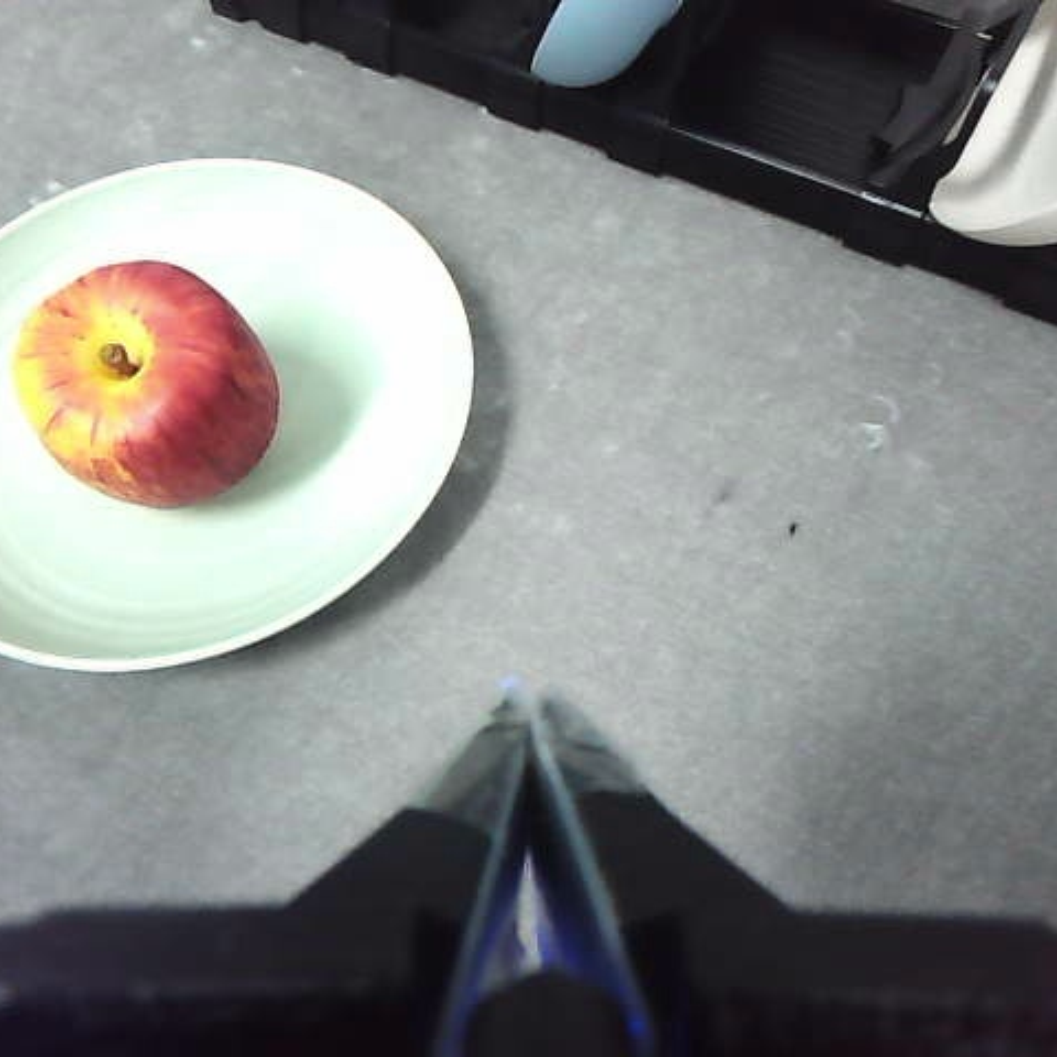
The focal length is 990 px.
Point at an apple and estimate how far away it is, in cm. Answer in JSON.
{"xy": [146, 382], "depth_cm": 27.5}
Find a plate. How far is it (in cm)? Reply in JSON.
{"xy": [315, 474], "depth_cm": 33.3}
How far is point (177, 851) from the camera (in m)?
0.284
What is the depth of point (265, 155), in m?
0.409
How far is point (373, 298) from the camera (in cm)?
35.8
